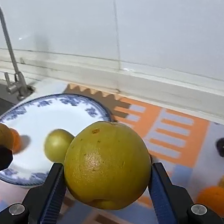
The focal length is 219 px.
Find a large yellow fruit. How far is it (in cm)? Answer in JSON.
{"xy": [108, 166], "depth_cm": 10.0}
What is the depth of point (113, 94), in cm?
41.8
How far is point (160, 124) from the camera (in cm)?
34.3
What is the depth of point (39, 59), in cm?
53.6
